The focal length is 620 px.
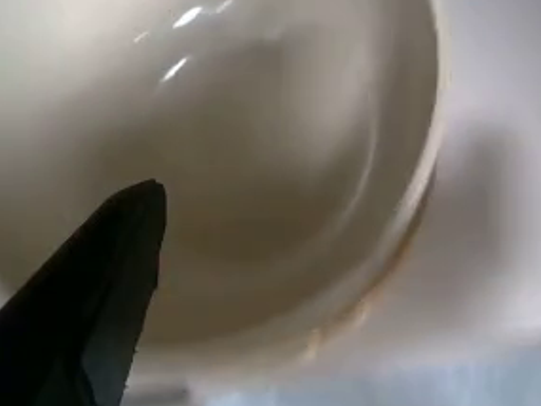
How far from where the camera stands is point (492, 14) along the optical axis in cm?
24.6

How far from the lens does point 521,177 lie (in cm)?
22.7

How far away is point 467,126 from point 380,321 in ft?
0.276

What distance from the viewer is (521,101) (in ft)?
0.767

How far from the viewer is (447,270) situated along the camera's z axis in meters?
0.230

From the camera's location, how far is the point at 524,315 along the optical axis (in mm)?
216

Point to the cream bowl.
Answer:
[190, 124]

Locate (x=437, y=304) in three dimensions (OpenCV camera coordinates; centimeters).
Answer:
(6.3, 3.8, 22.8)

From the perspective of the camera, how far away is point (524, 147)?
0.229 metres

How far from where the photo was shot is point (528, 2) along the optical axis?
0.242 m

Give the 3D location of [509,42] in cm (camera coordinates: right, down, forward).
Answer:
(9.6, -6.5, 24.1)

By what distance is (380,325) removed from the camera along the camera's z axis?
0.233 metres
